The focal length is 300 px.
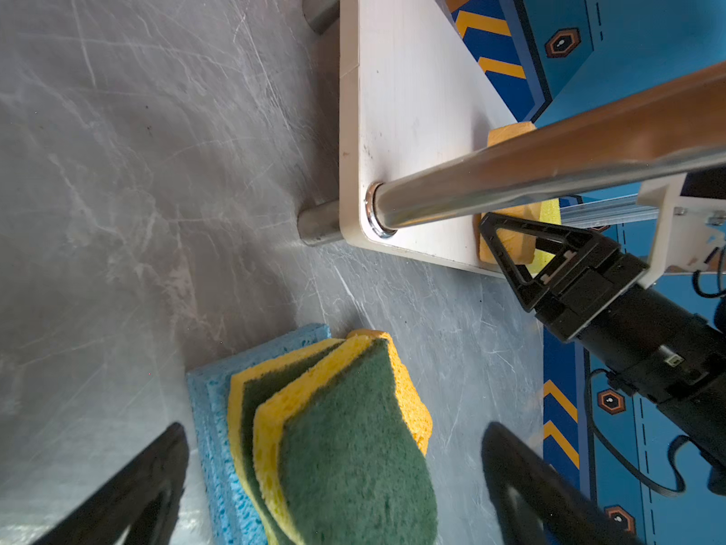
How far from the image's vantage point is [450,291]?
386mm

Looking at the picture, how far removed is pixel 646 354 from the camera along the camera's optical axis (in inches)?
8.42

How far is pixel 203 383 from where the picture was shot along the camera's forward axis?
0.13 metres

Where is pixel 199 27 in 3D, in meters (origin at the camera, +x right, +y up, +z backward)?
(-0.093, 0.130, -0.163)

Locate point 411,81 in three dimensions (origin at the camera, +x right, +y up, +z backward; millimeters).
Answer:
(32, 123, -211)

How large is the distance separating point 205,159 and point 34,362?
11.4 cm

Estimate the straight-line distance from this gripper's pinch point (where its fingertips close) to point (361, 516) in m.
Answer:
0.05

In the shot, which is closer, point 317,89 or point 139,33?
point 139,33

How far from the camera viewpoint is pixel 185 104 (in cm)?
15.5

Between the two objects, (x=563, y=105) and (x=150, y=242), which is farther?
(x=563, y=105)

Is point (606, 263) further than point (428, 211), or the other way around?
point (606, 263)

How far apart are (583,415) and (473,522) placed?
0.46 metres

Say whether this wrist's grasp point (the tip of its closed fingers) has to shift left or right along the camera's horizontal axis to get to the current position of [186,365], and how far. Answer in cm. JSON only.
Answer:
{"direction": "left", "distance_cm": 8.1}

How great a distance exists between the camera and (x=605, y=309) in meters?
0.23

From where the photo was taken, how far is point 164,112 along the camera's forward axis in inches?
5.80

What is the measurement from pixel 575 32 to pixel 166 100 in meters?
0.59

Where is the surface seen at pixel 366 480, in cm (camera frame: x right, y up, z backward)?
(0.1, -8.0, -12.9)

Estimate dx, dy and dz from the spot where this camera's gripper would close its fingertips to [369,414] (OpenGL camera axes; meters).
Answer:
(0.011, -0.008, -0.038)

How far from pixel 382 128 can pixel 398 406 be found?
0.468ft

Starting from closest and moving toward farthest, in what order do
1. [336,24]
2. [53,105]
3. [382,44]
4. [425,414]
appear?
1. [53,105]
2. [382,44]
3. [425,414]
4. [336,24]

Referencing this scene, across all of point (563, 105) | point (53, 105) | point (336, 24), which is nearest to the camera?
point (53, 105)

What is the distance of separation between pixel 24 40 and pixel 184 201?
7.9 centimetres

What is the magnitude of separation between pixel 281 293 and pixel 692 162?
0.604ft

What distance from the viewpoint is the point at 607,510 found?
0.64 meters

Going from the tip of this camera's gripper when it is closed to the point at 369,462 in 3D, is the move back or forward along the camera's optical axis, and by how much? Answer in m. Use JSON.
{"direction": "forward", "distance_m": 0.036}

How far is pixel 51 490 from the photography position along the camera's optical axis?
0.357ft

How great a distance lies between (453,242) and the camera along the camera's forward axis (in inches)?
9.68
